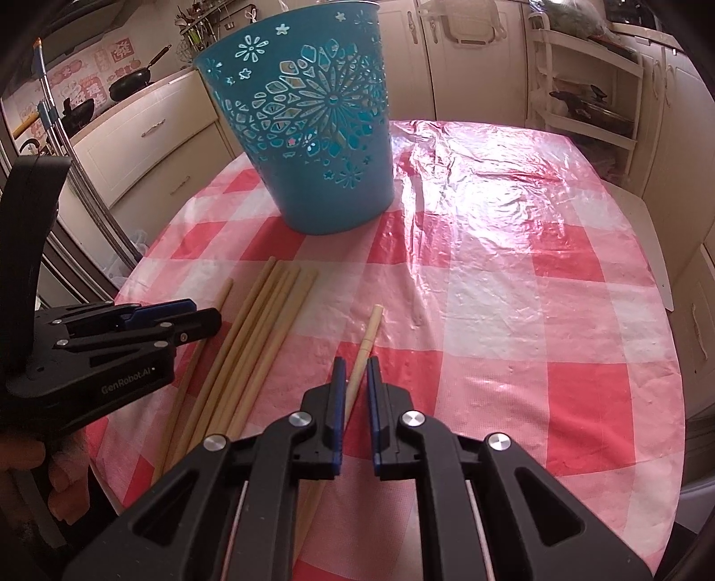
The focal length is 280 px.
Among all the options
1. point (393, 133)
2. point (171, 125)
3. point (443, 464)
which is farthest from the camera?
point (171, 125)

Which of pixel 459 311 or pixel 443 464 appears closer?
pixel 443 464

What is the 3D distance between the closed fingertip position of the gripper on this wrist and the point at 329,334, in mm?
32

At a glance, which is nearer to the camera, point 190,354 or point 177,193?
point 190,354

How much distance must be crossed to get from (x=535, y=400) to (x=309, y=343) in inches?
4.77

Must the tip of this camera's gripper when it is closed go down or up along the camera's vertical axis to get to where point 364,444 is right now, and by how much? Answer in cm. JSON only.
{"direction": "down", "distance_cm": 2.7}

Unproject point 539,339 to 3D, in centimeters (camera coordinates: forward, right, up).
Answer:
(11.8, 9.4, -2.1)

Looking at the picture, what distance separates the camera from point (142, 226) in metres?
0.903

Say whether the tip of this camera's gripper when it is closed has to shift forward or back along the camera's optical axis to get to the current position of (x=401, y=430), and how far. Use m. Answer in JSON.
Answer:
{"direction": "back", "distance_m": 0.053}

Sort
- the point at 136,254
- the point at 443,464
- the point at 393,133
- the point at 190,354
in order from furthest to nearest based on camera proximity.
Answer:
the point at 136,254 > the point at 393,133 > the point at 190,354 > the point at 443,464

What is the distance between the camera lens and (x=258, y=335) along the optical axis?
15.8 centimetres

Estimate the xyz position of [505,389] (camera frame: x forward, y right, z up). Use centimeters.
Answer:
(10.9, 6.8, -4.2)

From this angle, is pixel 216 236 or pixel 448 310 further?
pixel 216 236

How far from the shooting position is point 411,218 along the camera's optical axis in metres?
0.196

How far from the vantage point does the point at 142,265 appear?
10.07 inches

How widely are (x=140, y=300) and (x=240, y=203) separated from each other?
0.153 meters

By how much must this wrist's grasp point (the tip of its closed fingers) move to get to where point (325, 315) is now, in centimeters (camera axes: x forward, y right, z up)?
(3.0, -2.0, 2.7)

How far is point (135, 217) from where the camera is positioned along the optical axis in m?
0.853

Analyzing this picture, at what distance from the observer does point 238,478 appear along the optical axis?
0.063 m

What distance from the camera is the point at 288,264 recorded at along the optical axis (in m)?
0.194

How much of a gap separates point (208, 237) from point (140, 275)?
0.103m

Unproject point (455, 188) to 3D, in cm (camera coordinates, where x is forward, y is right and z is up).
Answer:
(20.9, 8.3, 9.4)

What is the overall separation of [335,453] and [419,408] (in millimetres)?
56

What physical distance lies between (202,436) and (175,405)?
34 mm

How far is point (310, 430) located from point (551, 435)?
0.337ft

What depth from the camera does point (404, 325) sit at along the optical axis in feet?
0.471

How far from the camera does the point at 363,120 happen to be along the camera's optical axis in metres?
0.142
